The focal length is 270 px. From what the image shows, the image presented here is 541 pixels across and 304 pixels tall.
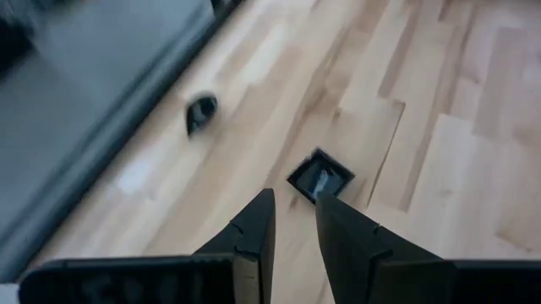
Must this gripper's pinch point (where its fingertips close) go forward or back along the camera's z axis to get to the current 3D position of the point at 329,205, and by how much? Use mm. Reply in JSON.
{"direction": "back", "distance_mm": 19}

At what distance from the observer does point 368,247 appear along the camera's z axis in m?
0.064

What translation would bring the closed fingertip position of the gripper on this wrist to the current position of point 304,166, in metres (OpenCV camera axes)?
(0.031, -0.003, 0.250)

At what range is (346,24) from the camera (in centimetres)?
48.1

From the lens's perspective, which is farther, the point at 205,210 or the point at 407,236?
the point at 205,210

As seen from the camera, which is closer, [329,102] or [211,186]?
[211,186]

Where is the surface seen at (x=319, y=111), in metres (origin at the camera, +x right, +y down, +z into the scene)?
(0.068, -0.064, 0.405)

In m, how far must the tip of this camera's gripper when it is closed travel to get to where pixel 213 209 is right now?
0.268

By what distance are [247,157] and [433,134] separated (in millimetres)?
251

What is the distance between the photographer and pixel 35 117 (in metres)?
1.716

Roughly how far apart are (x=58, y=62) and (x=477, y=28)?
2459 millimetres

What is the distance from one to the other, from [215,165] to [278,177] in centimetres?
9.2

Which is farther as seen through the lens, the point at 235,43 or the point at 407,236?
the point at 235,43

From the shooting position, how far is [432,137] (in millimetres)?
358

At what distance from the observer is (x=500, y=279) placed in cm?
3.7

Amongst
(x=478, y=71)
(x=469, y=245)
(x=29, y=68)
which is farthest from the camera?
(x=29, y=68)

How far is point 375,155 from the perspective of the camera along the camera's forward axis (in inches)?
14.10

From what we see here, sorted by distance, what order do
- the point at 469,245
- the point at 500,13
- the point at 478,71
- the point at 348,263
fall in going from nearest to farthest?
the point at 348,263
the point at 469,245
the point at 478,71
the point at 500,13

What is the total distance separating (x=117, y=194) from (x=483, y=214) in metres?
0.468

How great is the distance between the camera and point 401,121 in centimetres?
37.6

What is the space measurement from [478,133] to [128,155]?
1.614 ft

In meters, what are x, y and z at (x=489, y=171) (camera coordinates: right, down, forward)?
(0.261, 0.021, 0.326)

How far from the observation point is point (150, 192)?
1.256ft

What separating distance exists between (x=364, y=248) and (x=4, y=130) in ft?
7.802

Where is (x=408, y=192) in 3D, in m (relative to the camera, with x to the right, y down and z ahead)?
(0.164, 0.046, 0.329)

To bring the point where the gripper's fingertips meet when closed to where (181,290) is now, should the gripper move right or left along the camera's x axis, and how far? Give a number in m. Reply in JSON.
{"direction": "left", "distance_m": 0.023}

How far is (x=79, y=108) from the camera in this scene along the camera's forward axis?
67.20 inches
